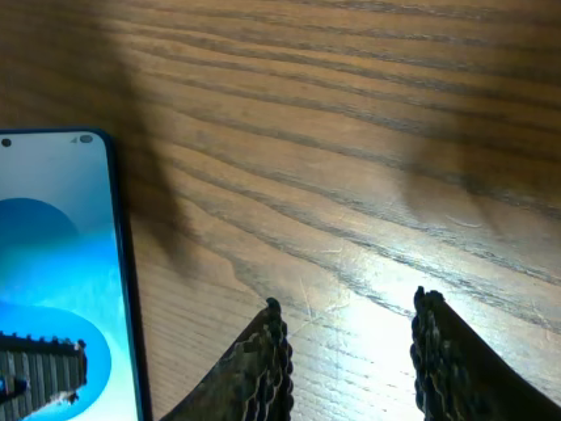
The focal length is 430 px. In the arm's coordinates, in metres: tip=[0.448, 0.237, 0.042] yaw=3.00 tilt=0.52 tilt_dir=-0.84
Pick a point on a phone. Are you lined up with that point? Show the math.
Phone: pixel (30, 286)
Going straight down, the gripper lands at: (397, 276)
Gap right in the image ≈ -0.149 m
Gap up in the image ≈ -0.017 m
Image right, in the arm's axes = (cos(yaw), sin(yaw)) = (cos(3.00), sin(3.00)) = (-0.990, 0.141)
Image up, in the arm's axes = (-sin(yaw), cos(yaw)) = (-0.141, -0.990)
Move = gap right × image right + gap up × image up = -0.149 × (-0.990, 0.141) + (-0.017) × (-0.141, -0.990) = (0.150, -0.004) m
New position = tip + move = (0.448, 0.237) + (0.150, -0.004) = (0.598, 0.233) m
Distance to move = √(0.150² + (-0.004)²) = 0.150 m
Lined up (within 0.02 m)? 0.150 ≥ 0.02, so no
